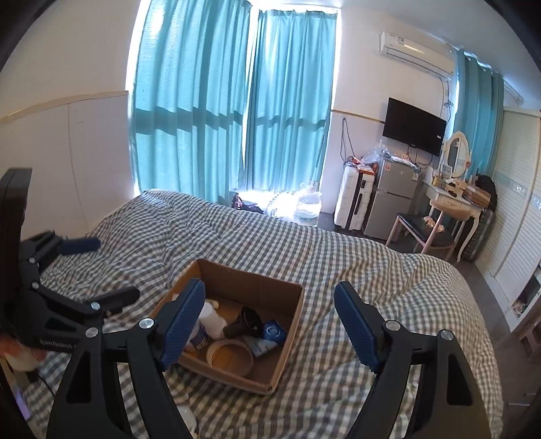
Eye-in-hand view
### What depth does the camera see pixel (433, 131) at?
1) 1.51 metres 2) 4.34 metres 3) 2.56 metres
1)

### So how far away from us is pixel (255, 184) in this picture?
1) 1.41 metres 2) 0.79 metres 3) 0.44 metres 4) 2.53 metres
4)

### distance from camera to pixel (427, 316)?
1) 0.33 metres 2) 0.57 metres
1)

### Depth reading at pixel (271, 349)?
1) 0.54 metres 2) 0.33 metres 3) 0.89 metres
2)

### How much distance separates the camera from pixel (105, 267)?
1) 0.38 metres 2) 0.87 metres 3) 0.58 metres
1)

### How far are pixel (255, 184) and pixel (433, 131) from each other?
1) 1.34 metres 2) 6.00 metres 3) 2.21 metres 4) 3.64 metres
3)

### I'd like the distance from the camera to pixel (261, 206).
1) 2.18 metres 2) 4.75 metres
1)

